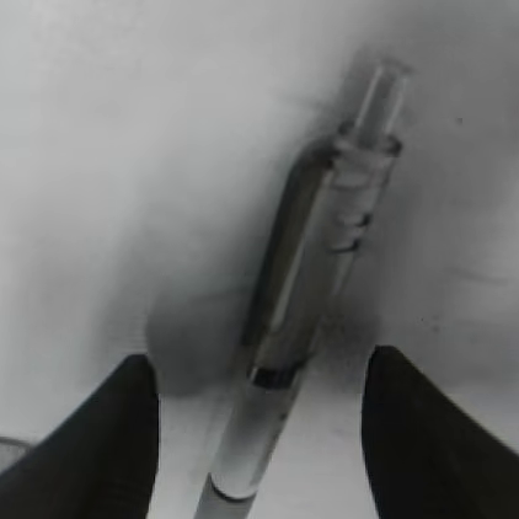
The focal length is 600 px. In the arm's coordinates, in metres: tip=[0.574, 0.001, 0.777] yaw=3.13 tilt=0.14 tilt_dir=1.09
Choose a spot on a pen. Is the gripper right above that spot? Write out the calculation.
Pen: pixel (297, 333)
Spot straight below the gripper: (263, 383)
Error right in the picture ≈ 0.006 m
Error up in the picture ≈ 0.013 m
Picture right, in the arm's axes = (cos(yaw), sin(yaw)) = (cos(3.13), sin(3.13)) = (-1.000, 0.012)
Picture up, in the arm's axes = (-sin(yaw), cos(yaw)) = (-0.012, -1.000)
Move = error right × picture right + error up × picture up = 0.006 × (-1.000, 0.012) + 0.013 × (-0.012, -1.000) = (-0.006, -0.013) m
Goal = tip + move = (0.574, 0.001) + (-0.006, -0.013) = (0.568, -0.012) m
Length of the move = √((-0.006)² + (-0.013)²) = 0.014 m
Lined up (within 0.02 m)? 0.014 < 0.02, so yes
